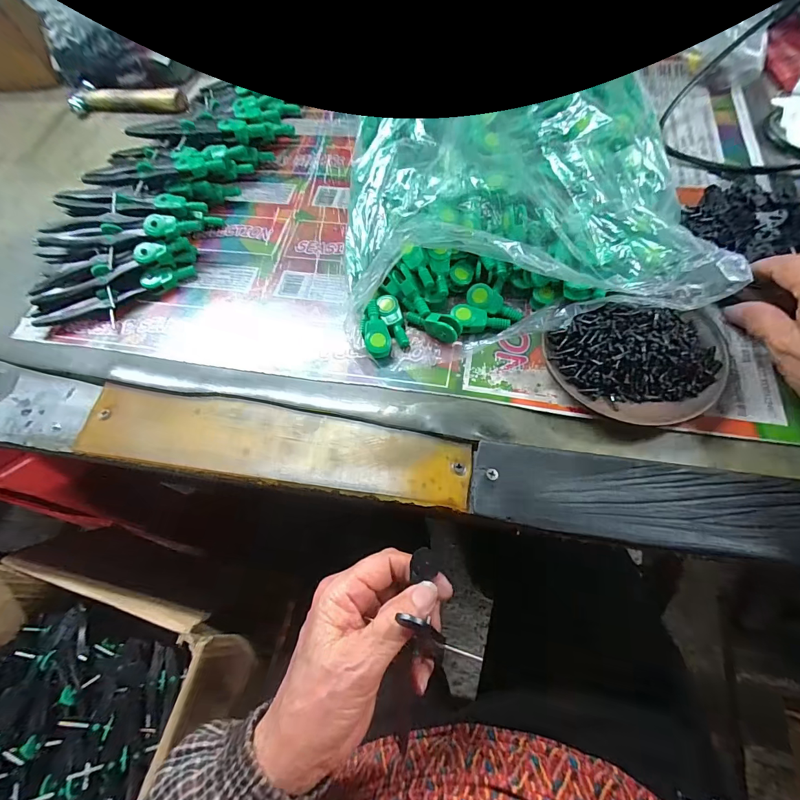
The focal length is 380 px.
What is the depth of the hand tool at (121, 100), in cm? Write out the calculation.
Edges: (67, 103), (188, 99)
True span parallel to the image plane: about 14.9 cm
Apparent span = sqrt((188 - 67)^2 + (103 - 99)^2) = 121 px
Distance from the camera = focal length * true span / apparent span = 380 * 14.9 / 121 = 46.8 cm
